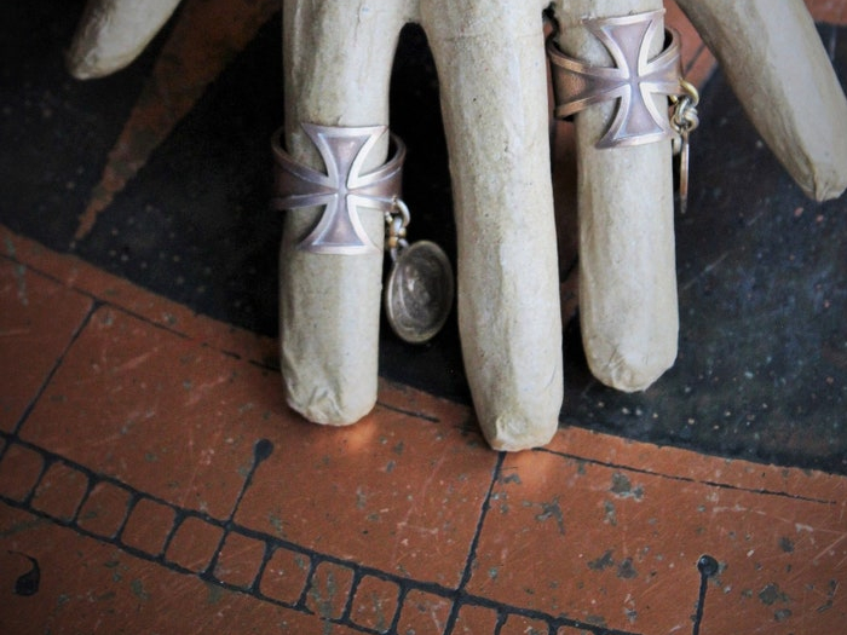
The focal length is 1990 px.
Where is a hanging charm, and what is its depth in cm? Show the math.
Location: (415, 281)
Opposite edges: (399, 198), (426, 341)
Span in pixels = sqrt((426 - 399)^2 + (341 - 198)^2) = 146 px
Real span: about 2.3 cm
Depth = focal length * real span / span in pixels = 1990 * 2.3 / 146 = 31.3 cm
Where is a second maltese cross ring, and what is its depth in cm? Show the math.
Location: (622, 78)
Opposite edges: (597, 145), (652, 9)
Span in pixels = sqrt((652 - 597)^2 + (145 - 9)^2) = 147 px
Real span: about 2.3 cm
Depth = focal length * real span / span in pixels = 1990 * 2.3 / 147 = 31.1 cm
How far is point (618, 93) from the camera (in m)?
0.302
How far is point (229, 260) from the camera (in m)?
0.330
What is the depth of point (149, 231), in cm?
33.3
